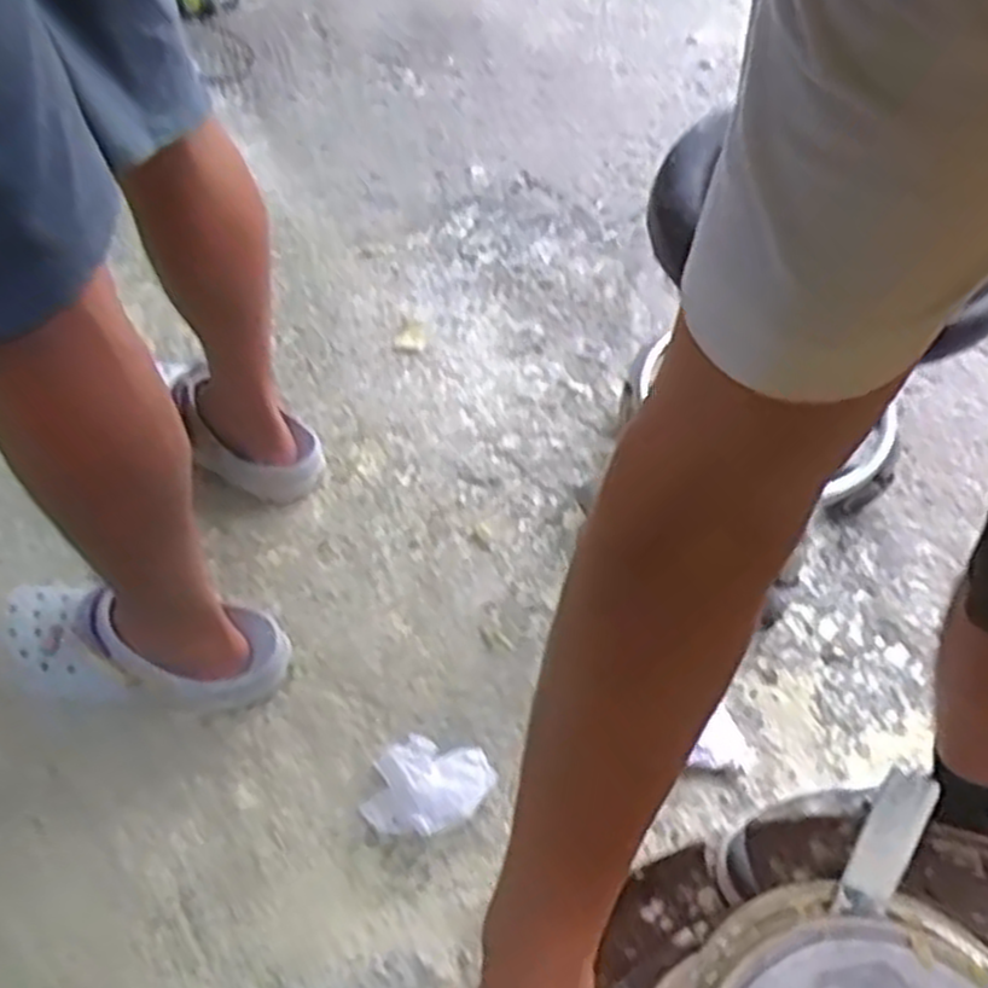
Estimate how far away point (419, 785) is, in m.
0.86
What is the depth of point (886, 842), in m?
0.40
